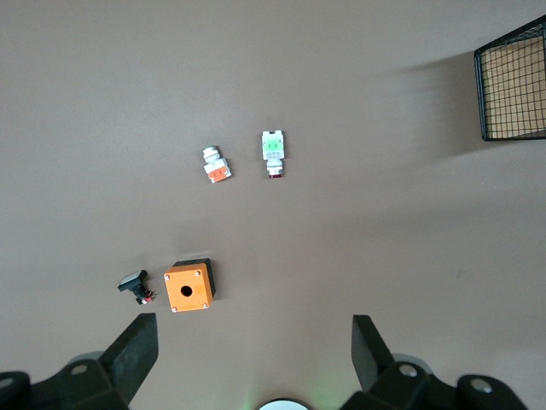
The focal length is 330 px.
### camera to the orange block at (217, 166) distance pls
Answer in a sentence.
It's about 0.591 m away.

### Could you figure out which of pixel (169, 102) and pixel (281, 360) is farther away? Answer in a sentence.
Pixel (281, 360) is the more distant one.

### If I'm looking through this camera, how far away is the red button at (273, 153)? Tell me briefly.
About 0.577 m.

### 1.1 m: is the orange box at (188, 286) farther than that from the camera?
No.

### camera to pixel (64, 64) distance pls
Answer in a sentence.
Pixel (64, 64) sits about 0.594 m away.

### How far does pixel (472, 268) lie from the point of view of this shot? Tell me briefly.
About 0.639 m.

